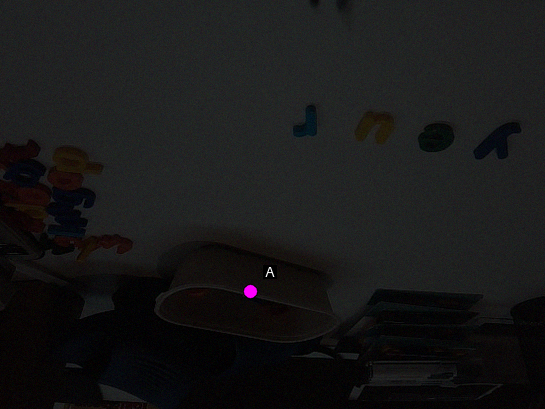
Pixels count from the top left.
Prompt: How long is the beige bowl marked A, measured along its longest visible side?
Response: 164 mm.

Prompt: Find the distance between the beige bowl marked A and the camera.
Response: 417 mm.

